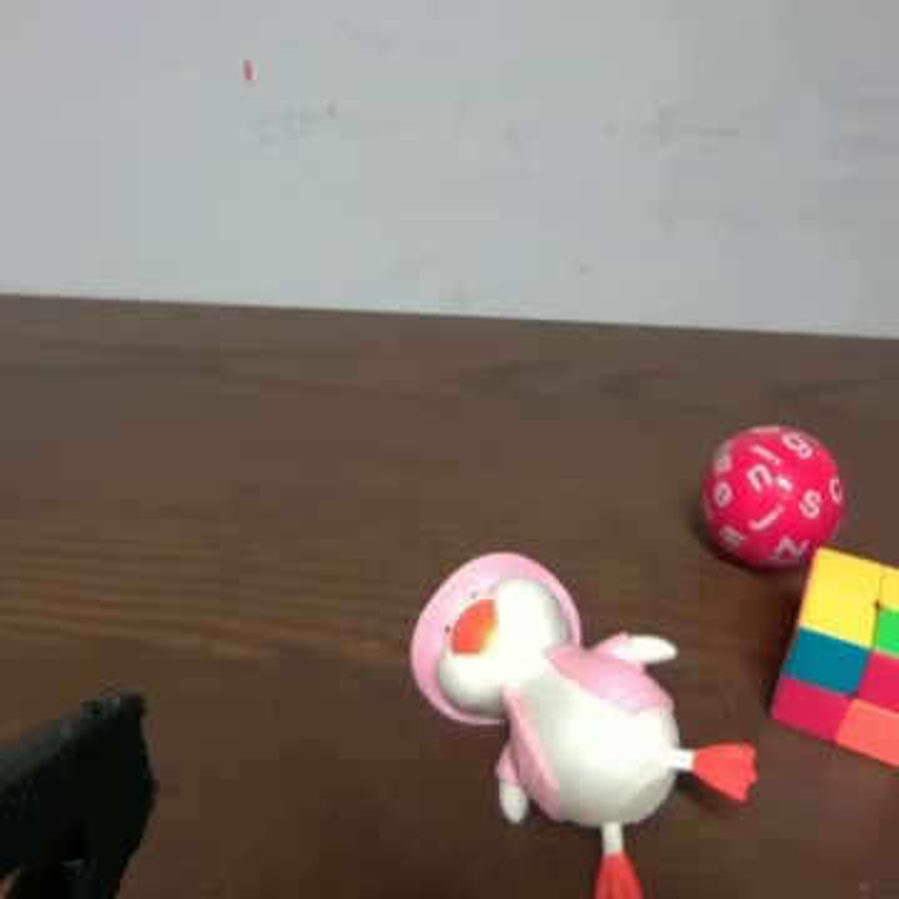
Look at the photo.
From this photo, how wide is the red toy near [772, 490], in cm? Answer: about 6 centimetres
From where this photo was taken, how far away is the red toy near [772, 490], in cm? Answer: about 34 centimetres
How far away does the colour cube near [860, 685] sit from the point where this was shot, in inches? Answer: about 11 inches
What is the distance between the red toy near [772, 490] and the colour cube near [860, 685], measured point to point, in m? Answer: about 0.09 metres
